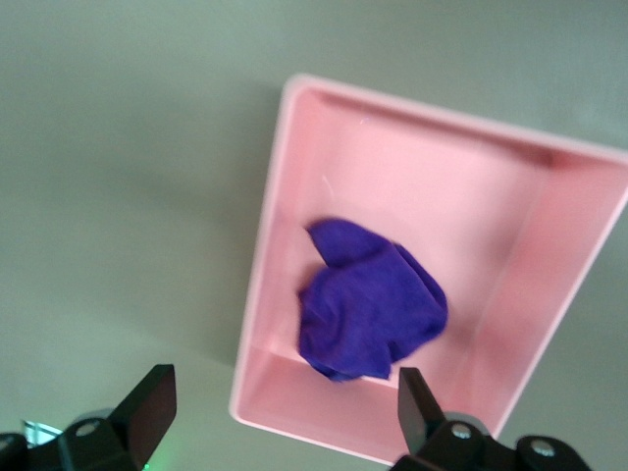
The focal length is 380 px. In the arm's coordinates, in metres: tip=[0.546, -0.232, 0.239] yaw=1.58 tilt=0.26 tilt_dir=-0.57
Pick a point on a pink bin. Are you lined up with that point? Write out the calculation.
Pink bin: pixel (504, 210)
Going straight down, the gripper lands at: (336, 220)
Error right in the picture ~ 0.163 m
Error up in the picture ~ 0.012 m
Picture right, in the arm's axes = (cos(yaw), sin(yaw)) = (cos(1.58), sin(1.58)) = (-0.009, 1.000)
Picture up, in the arm's axes = (-sin(yaw), cos(yaw)) = (-1.000, -0.009)
Move = error right * picture right + error up * picture up = 0.163 * (-0.009, 1.000) + 0.012 * (-1.000, -0.009) = (-0.013, 0.163) m
Target = tip + move = (0.546, -0.232) + (-0.013, 0.163) = (0.533, -0.069) m
Distance to move = sqrt((-0.013)**2 + 0.163**2) = 0.164 m
Lined up (within 0.02 m)? 0.164 >= 0.02, so no
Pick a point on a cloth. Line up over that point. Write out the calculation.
Cloth: pixel (374, 304)
Going straight down, the gripper lands at: (336, 220)
Error right in the picture ~ 0.040 m
Error up in the picture ~ -0.077 m
Picture right, in the arm's axes = (cos(yaw), sin(yaw)) = (cos(1.58), sin(1.58)) = (-0.009, 1.000)
Picture up, in the arm's axes = (-sin(yaw), cos(yaw)) = (-1.000, -0.009)
Move = error right * picture right + error up * picture up = 0.040 * (-0.009, 1.000) + (-0.077) * (-1.000, -0.009) = (0.077, 0.041) m
Target = tip + move = (0.546, -0.232) + (0.077, 0.041) = (0.623, -0.191) m
Distance to move = sqrt(0.077**2 + 0.041**2) = 0.087 m
Lined up already (within 0.02 m)? 0.087 >= 0.02, so no
